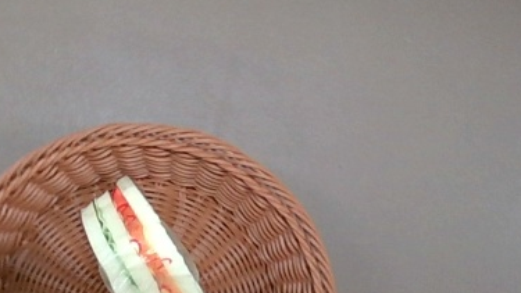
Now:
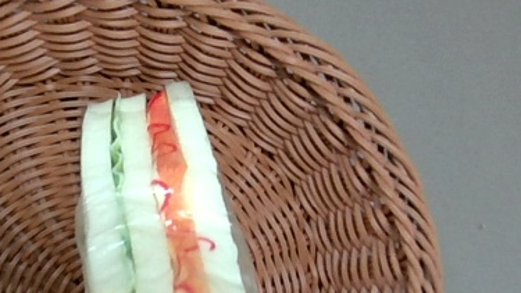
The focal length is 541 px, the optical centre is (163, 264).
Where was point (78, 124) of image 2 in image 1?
[81, 222]
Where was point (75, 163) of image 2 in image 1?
[88, 242]
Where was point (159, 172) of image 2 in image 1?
[131, 234]
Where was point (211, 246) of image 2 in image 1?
[169, 261]
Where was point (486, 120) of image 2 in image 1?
[313, 103]
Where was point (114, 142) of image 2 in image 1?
[103, 226]
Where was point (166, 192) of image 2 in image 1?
[138, 243]
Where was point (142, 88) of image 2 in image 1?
[105, 186]
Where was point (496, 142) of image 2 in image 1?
[325, 113]
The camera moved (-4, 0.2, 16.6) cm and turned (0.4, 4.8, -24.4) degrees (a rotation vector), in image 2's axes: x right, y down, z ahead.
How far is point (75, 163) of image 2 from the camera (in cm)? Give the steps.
Same point in image 1: (88, 242)
Lens distortion: small
Corrected for the turn = (88, 242) rotated by (-0.4, -4.8, 24.4) degrees = (58, 206)
Disparity in y = 206 − 163 = 43 px
Pixels from centre = 206 − 264 = -58 px
Depth = (focal length × move down − pixels from centre × move ahead) ÷ disparity = (541 × 0.2 − (-58) × 16.6) ÷ 43 = (108.2 − (-962.8)) ÷ 43 = 1071 ÷ 43 = 24.9 cm
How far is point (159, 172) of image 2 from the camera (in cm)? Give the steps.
Same point in image 1: (131, 234)
Lens distortion: small
Corrected for the turn = (131, 234) rotated by (-0.4, -4.8, 24.4) degrees = (101, 217)
Disparity in x = 101 − 159 = -58 px
Pixels from centre = 101 − 163 = -62 px
Depth = (focal length × move right − pixels from centre × move ahead) ÷ disparity = (541 × (-4) − (-62) × 16.6) ÷ (-58) = (-2164 − (-1029.2)) ÷ (-58) = -1134.8 ÷ (-58) = 19.6 cm
